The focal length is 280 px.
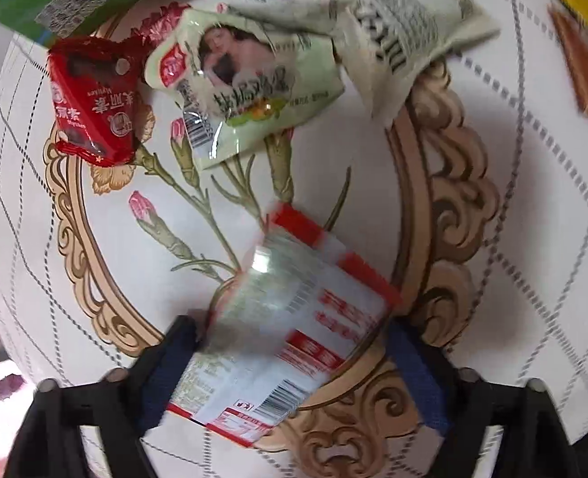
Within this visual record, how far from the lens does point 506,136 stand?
0.323 ft

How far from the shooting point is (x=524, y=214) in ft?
0.348

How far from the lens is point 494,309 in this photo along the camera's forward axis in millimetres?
115

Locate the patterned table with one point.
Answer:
(556, 251)

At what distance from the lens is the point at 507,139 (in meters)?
0.099

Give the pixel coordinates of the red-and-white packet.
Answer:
[288, 323]
